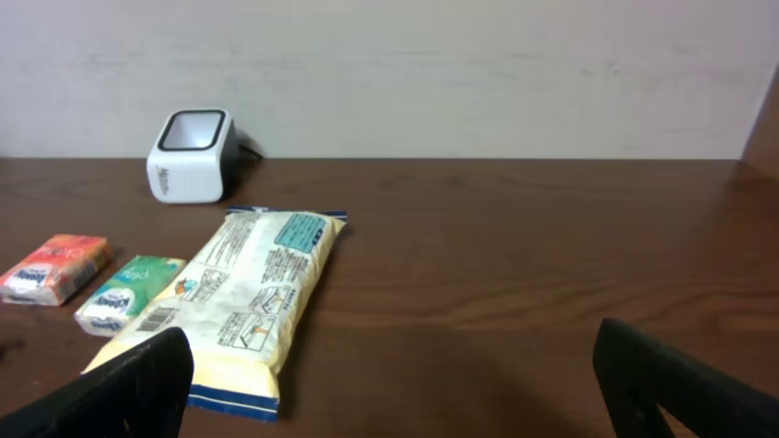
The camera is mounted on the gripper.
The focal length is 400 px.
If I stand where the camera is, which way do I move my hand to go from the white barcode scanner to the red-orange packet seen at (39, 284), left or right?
left
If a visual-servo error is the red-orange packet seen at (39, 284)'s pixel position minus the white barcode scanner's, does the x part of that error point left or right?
left
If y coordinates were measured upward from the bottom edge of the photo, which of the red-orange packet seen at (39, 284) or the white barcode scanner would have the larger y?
the white barcode scanner
